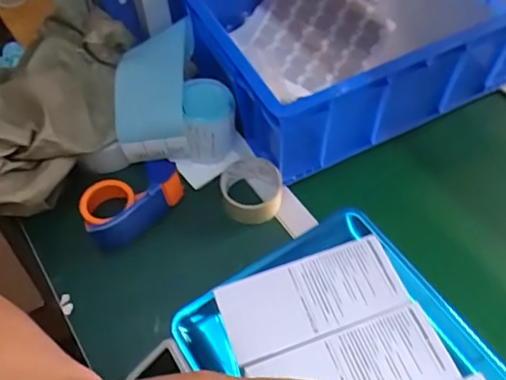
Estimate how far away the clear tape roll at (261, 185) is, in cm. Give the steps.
Edges: (252, 157), (252, 224)
Actual span ≈ 9.2 cm
Apparent span = 224 - 157 = 67 px
Focal length ≈ 480 px
Distance from the camera = focal length × actual span / apparent span = 480 × 9.2 / 67 = 65.9 cm
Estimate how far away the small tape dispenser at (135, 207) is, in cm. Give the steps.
Edges: (85, 223), (183, 184)
Actual span ≈ 14.2 cm
Apparent span = √((183 - 85)² + (223 - 184)²) = 105 px
Distance from the camera = focal length × actual span / apparent span = 480 × 14.2 / 105 = 64.9 cm
